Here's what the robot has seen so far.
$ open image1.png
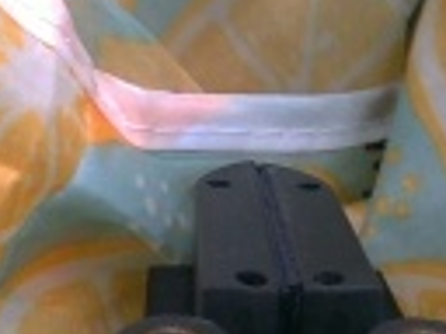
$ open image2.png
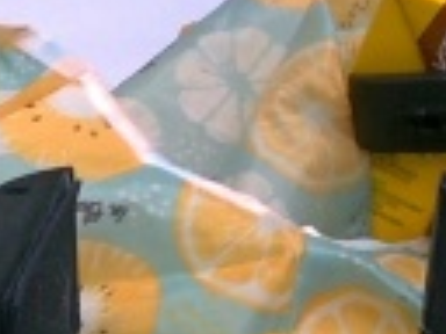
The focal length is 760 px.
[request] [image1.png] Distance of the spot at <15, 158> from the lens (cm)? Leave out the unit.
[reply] 14.6
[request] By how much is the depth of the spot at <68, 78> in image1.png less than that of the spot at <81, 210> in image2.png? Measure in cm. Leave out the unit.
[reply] 3.7
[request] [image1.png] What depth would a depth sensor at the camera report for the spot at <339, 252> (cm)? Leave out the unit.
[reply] 9.4
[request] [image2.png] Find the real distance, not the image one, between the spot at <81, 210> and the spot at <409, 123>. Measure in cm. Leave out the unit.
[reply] 9.7
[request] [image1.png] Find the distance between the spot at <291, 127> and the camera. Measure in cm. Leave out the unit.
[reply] 16.1
